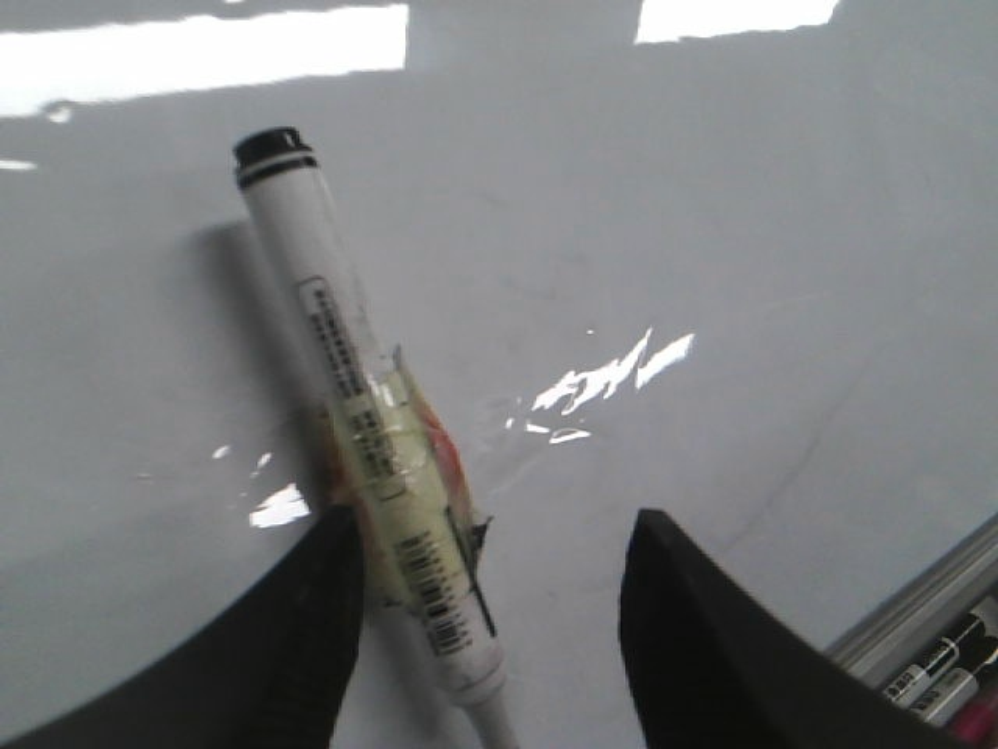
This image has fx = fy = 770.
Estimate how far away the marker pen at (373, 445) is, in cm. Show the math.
Actual size ≈ 1.7 cm
Endpoints: (340, 457), (425, 427)
Apparent size = sqrt((425 - 340)^2 + (457 - 427)^2) = 90 px
Distance from the camera = focal length * actual size / apparent size = 770 * 1.7 / 90 = 14.5 cm
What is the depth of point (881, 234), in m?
0.276
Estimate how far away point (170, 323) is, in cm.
14.8
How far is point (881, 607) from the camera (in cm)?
25.2
